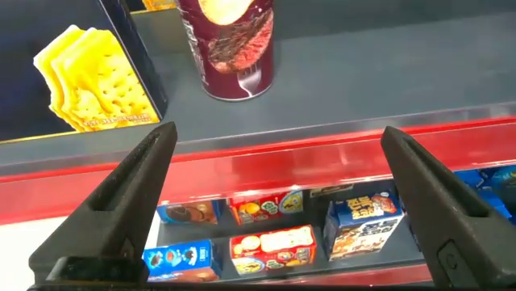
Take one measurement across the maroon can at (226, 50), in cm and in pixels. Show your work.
Actual size ≈ 5.9 cm
Edges: (192, 50), (272, 50)
Size in pixels = 272 - 192 = 80 px
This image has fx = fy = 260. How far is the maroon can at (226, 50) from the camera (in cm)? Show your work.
Depth = focal length × actual size / size in pixels = 260 × 5.9 / 80 = 19.2 cm
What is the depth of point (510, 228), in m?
0.072
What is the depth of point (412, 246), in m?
0.487
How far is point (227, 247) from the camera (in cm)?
50.4
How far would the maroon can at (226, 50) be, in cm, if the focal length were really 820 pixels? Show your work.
Depth = focal length × actual size / size in pixels = 820 × 5.9 / 80 = 60.5 cm
